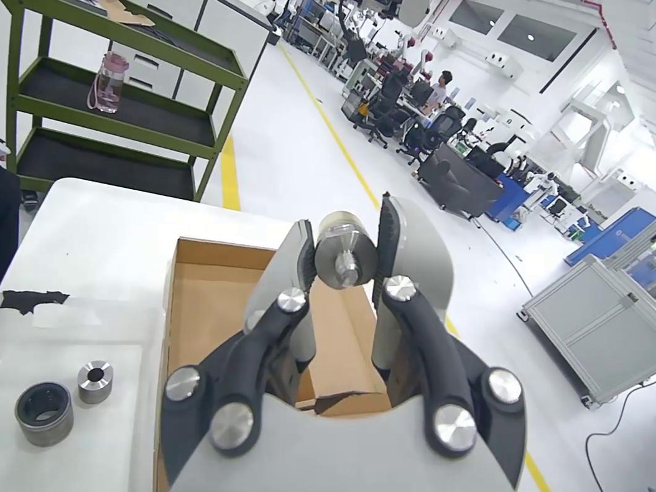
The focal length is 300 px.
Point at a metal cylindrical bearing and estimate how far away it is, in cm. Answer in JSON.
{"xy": [94, 378], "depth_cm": 34.8}
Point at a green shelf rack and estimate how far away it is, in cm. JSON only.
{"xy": [53, 89], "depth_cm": 95.1}
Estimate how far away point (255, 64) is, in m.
1.704
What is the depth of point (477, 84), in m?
6.195
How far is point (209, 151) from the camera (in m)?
1.182
